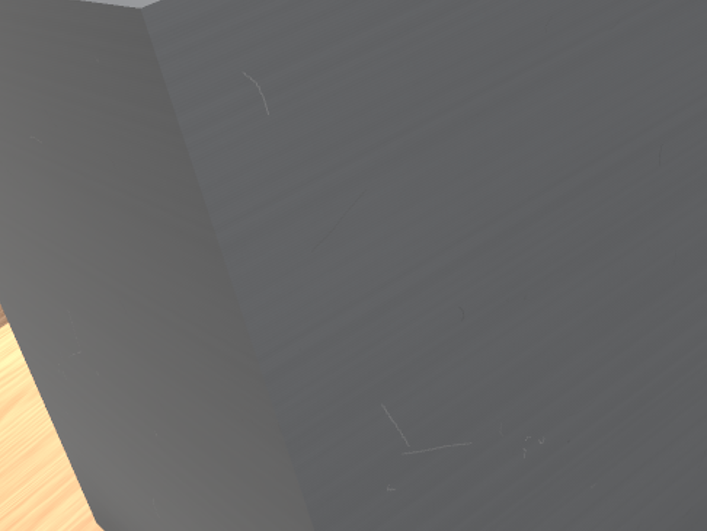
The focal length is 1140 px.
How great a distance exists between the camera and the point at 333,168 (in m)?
0.223

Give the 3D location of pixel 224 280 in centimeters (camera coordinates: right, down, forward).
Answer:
(-2.5, 0.3, 21.8)

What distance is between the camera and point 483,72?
0.240 metres

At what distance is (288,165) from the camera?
8.53 inches

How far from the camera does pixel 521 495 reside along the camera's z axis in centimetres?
28.0

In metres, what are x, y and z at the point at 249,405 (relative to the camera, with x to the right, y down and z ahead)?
(-0.022, 0.029, 0.239)

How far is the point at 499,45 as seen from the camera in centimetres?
24.1

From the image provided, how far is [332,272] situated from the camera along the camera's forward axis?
0.751ft

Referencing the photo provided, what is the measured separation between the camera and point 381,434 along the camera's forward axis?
24.7cm

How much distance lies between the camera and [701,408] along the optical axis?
316mm

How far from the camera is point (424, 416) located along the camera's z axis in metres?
0.254
